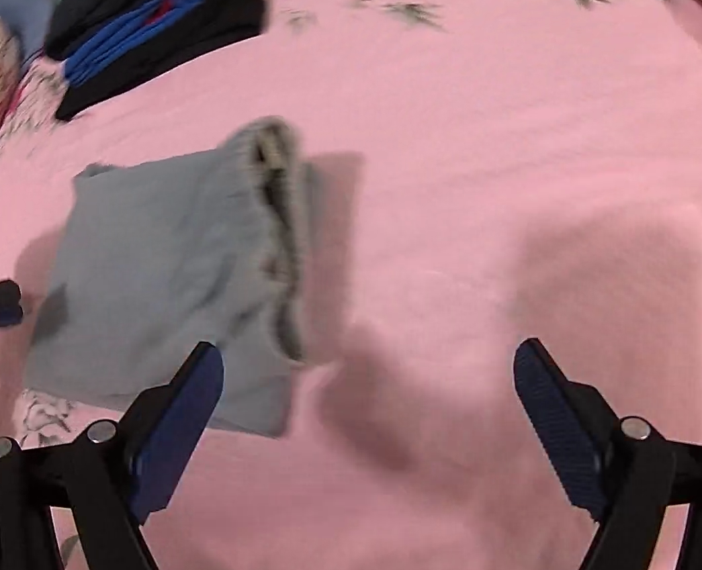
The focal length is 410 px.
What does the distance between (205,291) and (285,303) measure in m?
0.047

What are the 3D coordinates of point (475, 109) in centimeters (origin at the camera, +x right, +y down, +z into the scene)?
(7.6, -10.6, 22.8)

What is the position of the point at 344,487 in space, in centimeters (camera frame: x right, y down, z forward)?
(-0.4, 8.4, 15.6)

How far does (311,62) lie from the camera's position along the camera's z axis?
29.0 centimetres

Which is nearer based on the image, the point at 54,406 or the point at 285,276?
the point at 285,276

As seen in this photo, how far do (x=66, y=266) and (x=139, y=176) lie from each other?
3.59 inches

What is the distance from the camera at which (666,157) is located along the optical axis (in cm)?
17.8

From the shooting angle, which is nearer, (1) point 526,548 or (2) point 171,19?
(1) point 526,548

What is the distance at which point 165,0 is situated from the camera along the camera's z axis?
12.26 inches

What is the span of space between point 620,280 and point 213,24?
1.295ft

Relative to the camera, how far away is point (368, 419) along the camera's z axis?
16.8 centimetres

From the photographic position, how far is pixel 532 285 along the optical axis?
0.174 m

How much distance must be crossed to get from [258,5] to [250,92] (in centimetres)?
12.1

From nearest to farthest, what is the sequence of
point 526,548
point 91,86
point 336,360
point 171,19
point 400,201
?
1. point 526,548
2. point 336,360
3. point 400,201
4. point 171,19
5. point 91,86

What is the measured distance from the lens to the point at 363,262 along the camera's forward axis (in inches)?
8.04

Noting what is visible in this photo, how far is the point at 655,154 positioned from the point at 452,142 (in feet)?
0.406

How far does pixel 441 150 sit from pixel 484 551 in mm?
203

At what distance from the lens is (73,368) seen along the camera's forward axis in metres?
0.220

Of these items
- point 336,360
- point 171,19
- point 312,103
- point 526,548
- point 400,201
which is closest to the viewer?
point 526,548

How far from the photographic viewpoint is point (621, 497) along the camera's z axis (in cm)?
5.2

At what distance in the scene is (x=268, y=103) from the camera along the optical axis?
283 mm

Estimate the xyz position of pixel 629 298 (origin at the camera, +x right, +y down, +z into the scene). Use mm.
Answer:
(124, 10, 156)

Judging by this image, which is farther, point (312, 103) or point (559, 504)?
point (312, 103)
